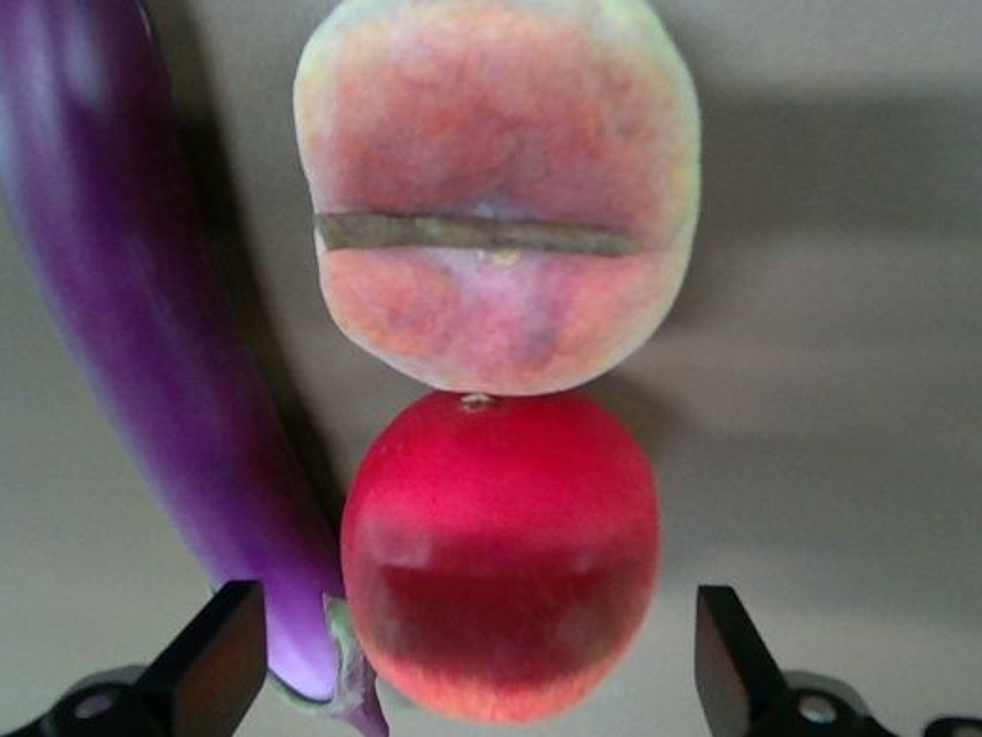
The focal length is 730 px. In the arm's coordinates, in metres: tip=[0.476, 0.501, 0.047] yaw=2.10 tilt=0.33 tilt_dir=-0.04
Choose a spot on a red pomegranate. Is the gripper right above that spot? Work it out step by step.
Red pomegranate: pixel (497, 581)
Spot straight below the gripper: (487, 601)
Gap right in the picture ≈ 0.006 m
Gap up in the picture ≈ 0.016 m
Picture right, in the arm's axes = (cos(yaw), sin(yaw)) = (cos(2.10), sin(2.10)) = (-0.505, 0.863)
Picture up, in the arm's axes = (-sin(yaw), cos(yaw)) = (-0.863, -0.505)
Move = gap right * picture right + gap up * picture up = 0.006 * (-0.505, 0.863) + 0.016 * (-0.863, -0.505) = (-0.017, -0.003) m
New position = tip + move = (0.476, 0.501) + (-0.017, -0.003) = (0.459, 0.498) m
Length of the move = sqrt((-0.017)^2 + (-0.003)^2) = 0.017 m
Lined up (within 0.02 m)? 0.017 < 0.02, so yes
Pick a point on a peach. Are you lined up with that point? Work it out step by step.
Peach: pixel (495, 163)
Spot straight below the gripper: (487, 601)
Gap right in the picture ≈ 0.008 m
Gap up in the picture ≈ 0.099 m
Picture right, in the arm's axes = (cos(yaw), sin(yaw)) = (cos(2.10), sin(2.10)) = (-0.505, 0.863)
Picture up, in the arm's axes = (-sin(yaw), cos(yaw)) = (-0.863, -0.505)
Move = gap right * picture right + gap up * picture up = 0.008 * (-0.505, 0.863) + 0.099 * (-0.863, -0.505) = (-0.089, -0.043) m
New position = tip + move = (0.476, 0.501) + (-0.089, -0.043) = (0.387, 0.458) m
Length of the move = sqrt((-0.089)^2 + (-0.043)^2) = 0.099 m
Lined up (within 0.02 m)? 0.099 >= 0.02, so no
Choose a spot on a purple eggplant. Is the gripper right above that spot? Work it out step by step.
Purple eggplant: pixel (125, 297)
Spot straight below the gripper: (487, 601)
Gap right in the picture ≈ -0.090 m
Gap up in the picture ≈ 0.061 m
Picture right, in the arm's axes = (cos(yaw), sin(yaw)) = (cos(2.10), sin(2.10)) = (-0.505, 0.863)
Picture up, in the arm's axes = (-sin(yaw), cos(yaw)) = (-0.863, -0.505)
Move = gap right * picture right + gap up * picture up = -0.090 * (-0.505, 0.863) + 0.061 * (-0.863, -0.505) = (-0.007, -0.108) m
New position = tip + move = (0.476, 0.501) + (-0.007, -0.108) = (0.469, 0.393) m
Length of the move = sqrt((-0.007)^2 + (-0.108)^2) = 0.108 m
Lined up (within 0.02 m)? 0.108 >= 0.02, so no
